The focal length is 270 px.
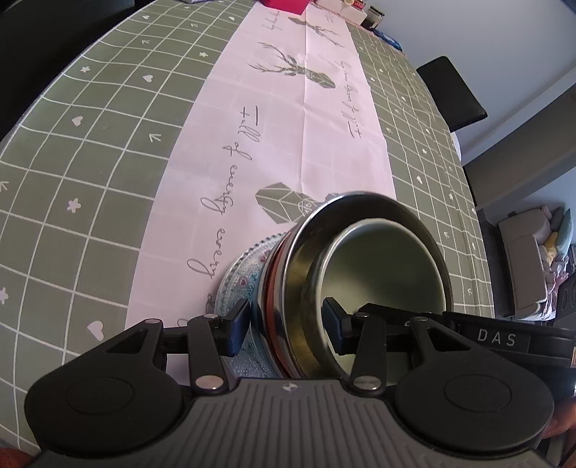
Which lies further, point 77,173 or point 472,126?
point 472,126

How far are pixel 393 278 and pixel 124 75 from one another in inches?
14.48

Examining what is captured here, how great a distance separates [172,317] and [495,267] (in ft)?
8.929

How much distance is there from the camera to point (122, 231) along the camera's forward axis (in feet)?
0.628

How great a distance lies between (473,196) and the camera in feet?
7.463

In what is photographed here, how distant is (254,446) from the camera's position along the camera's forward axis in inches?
1.58

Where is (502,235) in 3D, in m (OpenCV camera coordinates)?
(2.128, -0.054, 2.038)

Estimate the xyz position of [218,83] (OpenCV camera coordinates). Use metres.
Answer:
(-0.092, -0.206, 0.300)

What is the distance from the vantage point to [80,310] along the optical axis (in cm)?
15.4

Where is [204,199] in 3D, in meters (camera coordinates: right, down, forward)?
(-0.077, -0.038, 0.235)

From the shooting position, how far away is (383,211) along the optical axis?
0.150 metres

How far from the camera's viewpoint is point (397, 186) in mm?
375

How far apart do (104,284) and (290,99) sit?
327mm

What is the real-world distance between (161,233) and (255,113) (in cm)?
19.2

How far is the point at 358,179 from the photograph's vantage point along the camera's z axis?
338 millimetres

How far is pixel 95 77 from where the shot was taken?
22.2cm

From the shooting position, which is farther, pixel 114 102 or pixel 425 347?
pixel 114 102

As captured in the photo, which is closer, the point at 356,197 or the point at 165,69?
the point at 356,197

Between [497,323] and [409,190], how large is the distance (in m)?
0.332

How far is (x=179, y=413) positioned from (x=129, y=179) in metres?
0.222

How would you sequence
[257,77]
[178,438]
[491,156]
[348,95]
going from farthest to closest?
[491,156]
[348,95]
[257,77]
[178,438]

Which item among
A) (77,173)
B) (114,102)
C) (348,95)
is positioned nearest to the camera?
(77,173)

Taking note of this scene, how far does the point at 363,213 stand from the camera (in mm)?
146
